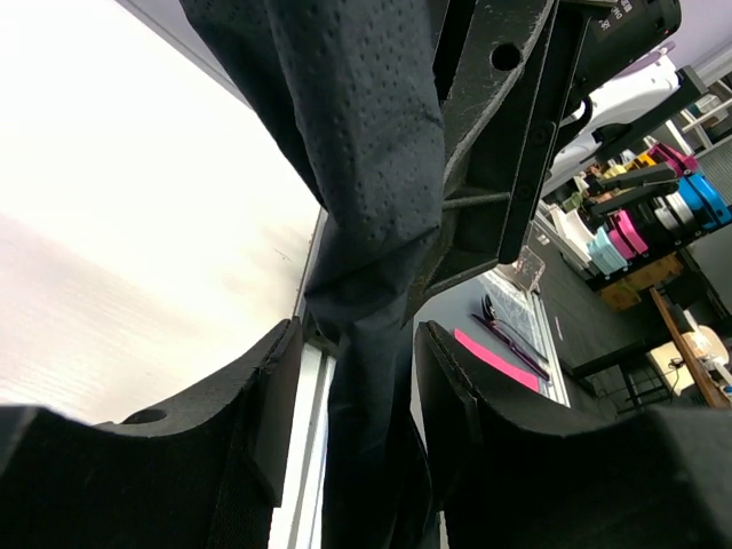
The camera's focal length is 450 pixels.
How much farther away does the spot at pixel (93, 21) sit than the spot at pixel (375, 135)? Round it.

My estimate is 16 inches.

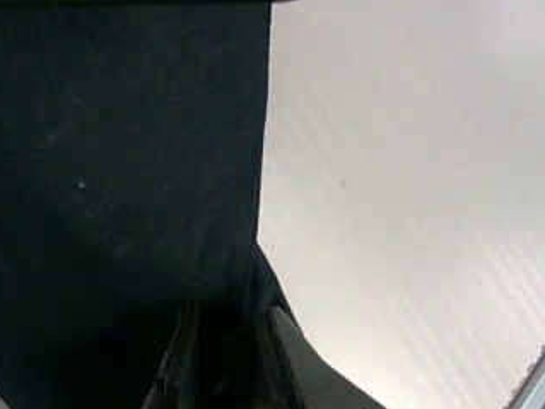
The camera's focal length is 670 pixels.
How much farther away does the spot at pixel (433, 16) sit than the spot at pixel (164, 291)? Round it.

My estimate is 2 inches.

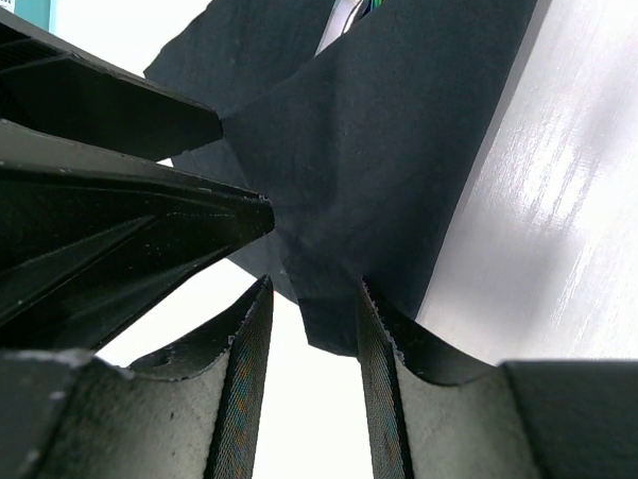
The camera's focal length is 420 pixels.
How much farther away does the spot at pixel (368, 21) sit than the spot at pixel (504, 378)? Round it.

My estimate is 4 inches.

